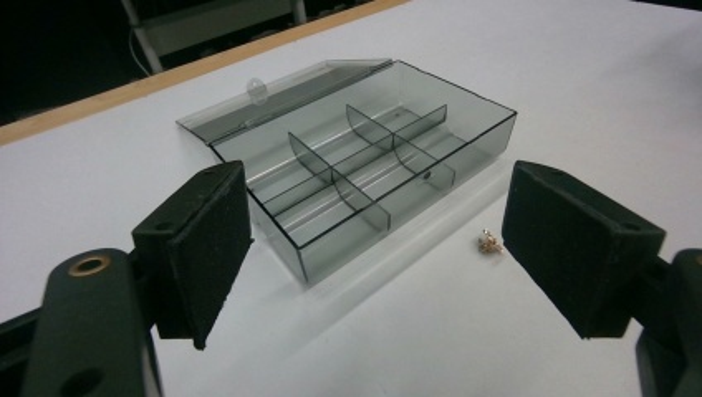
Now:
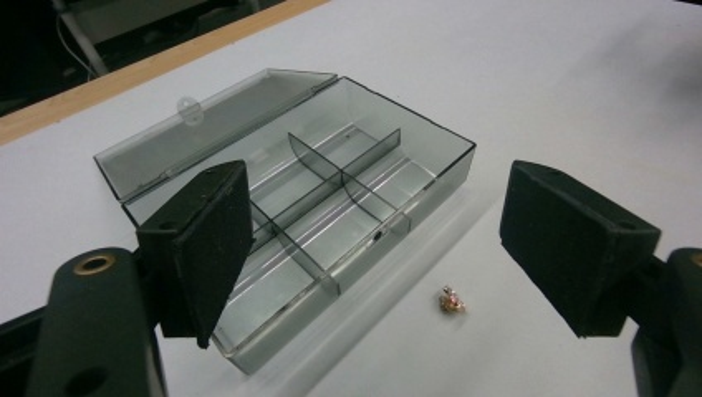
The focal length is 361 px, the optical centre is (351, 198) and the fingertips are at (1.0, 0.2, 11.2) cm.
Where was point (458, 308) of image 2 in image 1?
[495, 248]
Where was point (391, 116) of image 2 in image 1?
[439, 94]
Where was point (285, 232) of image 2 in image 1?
[346, 178]
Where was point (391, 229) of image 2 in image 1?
[435, 182]
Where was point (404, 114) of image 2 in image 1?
[451, 90]
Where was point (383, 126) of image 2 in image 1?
[431, 105]
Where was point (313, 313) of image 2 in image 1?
[364, 245]
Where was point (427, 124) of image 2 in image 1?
[473, 97]
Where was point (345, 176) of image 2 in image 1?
[396, 138]
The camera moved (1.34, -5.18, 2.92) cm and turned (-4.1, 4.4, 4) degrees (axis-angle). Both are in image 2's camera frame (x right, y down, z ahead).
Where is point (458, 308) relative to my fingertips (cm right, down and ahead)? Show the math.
Same point in image 1: (495, 248)
Lens distortion: small
Corrected for the turn = (495, 248) rotated by (4.1, -4.4, -4) degrees = (465, 212)
Disparity in y = 212 - 308 = -96 px
Pixels from centre = 212 - 198 = 14 px
Depth = (focal length * move down - pixels from centre * move ahead) / disparity = (361 * (-5.18) - 14 * 2.92) / (-96) = (-1869.98 - 40.88) / (-96) = -1910.86 / (-96) = 19.9 cm
Right of the camera = (x - centre x) * depth / focal length = (458 - 351) * 19.9 / 361 = 5.9 cm
Down from the camera = (y - centre y) * depth / focal length = (308 - 198) * 19.9 / 361 = 6.1 cm
Offset = (right, down, depth) - fingertips = (5.9, 6.1, 19.9) - (1.0, 0.2, 11.2) = (4.9, 5.9, 8.7) cm
Between the fingers? no
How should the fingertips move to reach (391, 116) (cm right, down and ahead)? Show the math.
Same point in image 1: (439, 94)
Lens distortion: small
Corrected for the turn = (439, 94) rotated by (4.1, -4.4, -4) degrees = (403, 62)
Disparity in y = 62 - 116 = -54 px
Pixels from centre = 62 - 198 = -136 px
Depth = (focal length * move down - pixels from centre * move ahead) / disparity = (361 * (-5.18) - (-136) * 2.92) / (-54) = (-1869.98 - (-397.12)) / (-54) = -1472.86 / (-54) = 27.3 cm
Right of the camera = (x - centre x) * depth / focal length = (391 - 351) * 27.3 / 361 = 3.0 cm
Down from the camera = (y - centre y) * depth / focal length = (116 - 198) * 27.3 / 361 = -6.2 cm
Offset = (right, down, depth) - fingertips = (3.0, -6.2, 27.3) - (1.0, 0.2, 11.2) = (2.0, -6.4, 16.1) cm
Between the fingers? no
